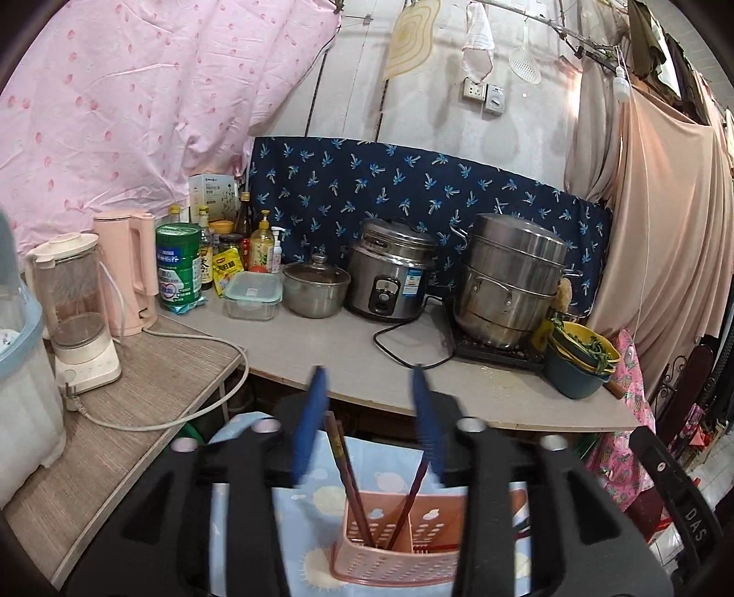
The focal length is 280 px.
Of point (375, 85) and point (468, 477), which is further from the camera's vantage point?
point (375, 85)

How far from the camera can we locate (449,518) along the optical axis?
22.6 centimetres

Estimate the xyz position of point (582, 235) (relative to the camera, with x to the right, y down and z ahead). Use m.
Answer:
(0.794, -0.229, 0.803)

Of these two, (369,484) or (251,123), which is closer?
(369,484)

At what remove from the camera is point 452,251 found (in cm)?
96.0

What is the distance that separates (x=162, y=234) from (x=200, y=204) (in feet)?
1.041

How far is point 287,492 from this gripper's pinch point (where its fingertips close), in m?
0.314

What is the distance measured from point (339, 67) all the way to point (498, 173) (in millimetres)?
763

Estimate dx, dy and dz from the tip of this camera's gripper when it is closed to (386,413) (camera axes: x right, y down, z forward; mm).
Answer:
(37, 196, 397)

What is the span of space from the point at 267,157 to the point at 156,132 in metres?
0.516

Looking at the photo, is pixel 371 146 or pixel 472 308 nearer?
pixel 472 308

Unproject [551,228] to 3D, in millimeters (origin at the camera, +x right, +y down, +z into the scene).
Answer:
(685, -261, 873)

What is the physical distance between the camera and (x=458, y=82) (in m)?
0.834

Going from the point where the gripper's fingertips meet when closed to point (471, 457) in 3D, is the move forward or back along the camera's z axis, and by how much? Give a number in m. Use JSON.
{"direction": "back", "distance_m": 0.065}

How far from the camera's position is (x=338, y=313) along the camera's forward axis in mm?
797

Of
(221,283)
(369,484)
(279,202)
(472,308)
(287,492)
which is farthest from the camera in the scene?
(279,202)

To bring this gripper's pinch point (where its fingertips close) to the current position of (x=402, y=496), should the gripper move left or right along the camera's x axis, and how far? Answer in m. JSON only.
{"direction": "right", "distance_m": 0.032}

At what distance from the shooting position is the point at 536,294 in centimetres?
59.6

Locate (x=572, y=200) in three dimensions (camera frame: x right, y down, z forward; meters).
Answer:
(0.777, -0.368, 0.819)

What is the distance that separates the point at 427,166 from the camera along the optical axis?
869 millimetres

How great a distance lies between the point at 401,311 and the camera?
0.772m

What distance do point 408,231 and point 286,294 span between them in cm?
37.3

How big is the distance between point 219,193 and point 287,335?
605mm

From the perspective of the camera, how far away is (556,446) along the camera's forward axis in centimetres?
6.2

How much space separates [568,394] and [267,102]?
1.340m

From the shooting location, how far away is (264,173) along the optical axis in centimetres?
96.7

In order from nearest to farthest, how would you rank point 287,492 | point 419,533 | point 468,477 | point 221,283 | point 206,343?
point 468,477 < point 419,533 < point 287,492 < point 206,343 < point 221,283
